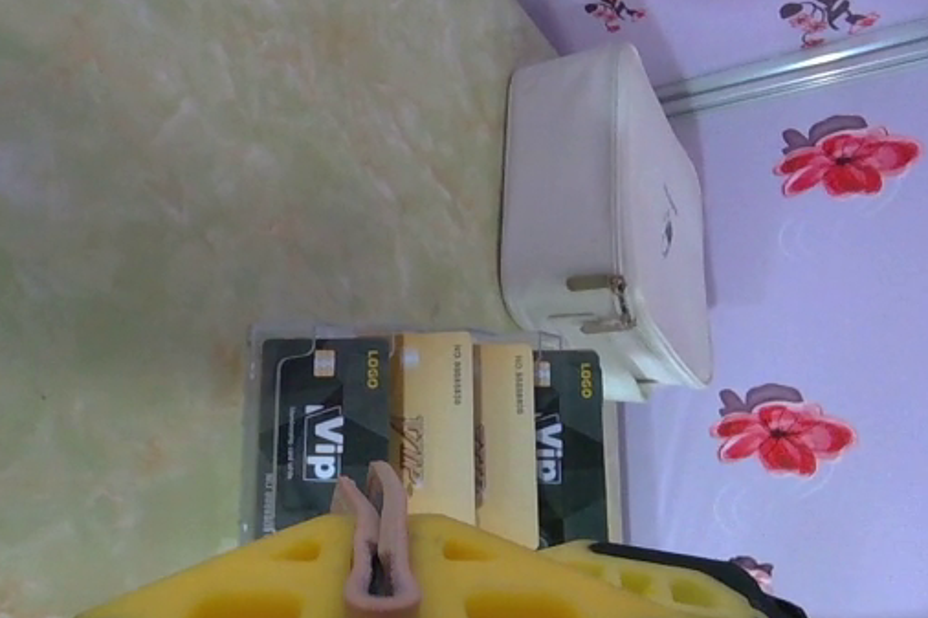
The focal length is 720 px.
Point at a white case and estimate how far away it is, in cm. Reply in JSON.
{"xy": [602, 272], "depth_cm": 47.0}
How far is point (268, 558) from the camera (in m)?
0.08
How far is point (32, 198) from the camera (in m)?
0.23
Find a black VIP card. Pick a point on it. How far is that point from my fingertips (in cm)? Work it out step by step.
Where the fingertips would meet: pixel (380, 507), depth ≈ 9.5 cm
Black VIP card: pixel (325, 387), depth ≈ 29.7 cm
Ahead = object depth − fingertip depth = 29.7 − 9.5 = 20.2 cm
Right of the fingertips ≈ -2.0 cm
Down from the fingertips ≈ 1.4 cm
Total distance = √(ahead² + right² + down²) = √(20.2² + (-2.0)² + 1.4²) = 20.3 cm
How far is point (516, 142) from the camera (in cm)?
54.3
